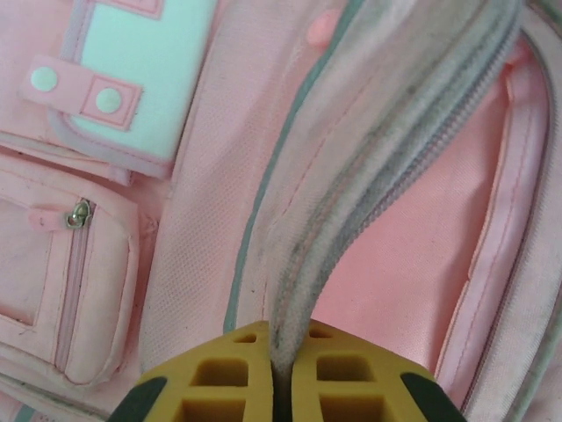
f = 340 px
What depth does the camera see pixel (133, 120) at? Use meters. 0.160 meters
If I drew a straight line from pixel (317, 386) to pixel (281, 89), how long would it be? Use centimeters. 12.3 centimeters
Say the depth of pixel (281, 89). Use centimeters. 15.1 centimeters
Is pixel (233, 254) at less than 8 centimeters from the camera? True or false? false
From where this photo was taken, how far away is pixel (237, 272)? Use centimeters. 15.9 centimeters
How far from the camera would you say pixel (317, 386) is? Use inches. 2.4 inches
